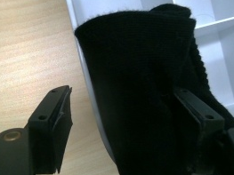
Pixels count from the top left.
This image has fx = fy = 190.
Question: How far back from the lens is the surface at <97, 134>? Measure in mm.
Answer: About 173 mm from the camera.

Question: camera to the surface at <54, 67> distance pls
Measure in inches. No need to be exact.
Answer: The surface at <54, 67> sits about 7 in away.

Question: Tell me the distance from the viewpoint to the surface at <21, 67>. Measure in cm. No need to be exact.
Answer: Roughly 16 cm from the viewpoint.

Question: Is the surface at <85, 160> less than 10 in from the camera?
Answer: Yes

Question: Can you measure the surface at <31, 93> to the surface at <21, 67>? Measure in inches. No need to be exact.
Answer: My estimate is 1 in.

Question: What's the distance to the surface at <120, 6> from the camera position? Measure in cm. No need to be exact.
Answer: 17 cm, roughly.

